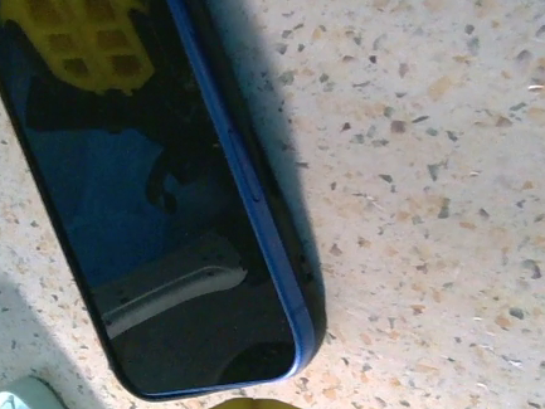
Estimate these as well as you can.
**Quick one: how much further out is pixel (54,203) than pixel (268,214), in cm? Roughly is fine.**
3 centimeters

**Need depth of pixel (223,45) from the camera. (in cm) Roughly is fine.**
13 centimeters

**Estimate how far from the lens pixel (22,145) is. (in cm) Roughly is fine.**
15 centimeters

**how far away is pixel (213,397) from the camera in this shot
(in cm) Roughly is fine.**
15 centimeters

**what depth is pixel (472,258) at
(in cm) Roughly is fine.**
11 centimeters

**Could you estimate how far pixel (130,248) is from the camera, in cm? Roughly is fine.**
14 centimeters

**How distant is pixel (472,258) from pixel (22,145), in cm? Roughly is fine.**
13 centimeters

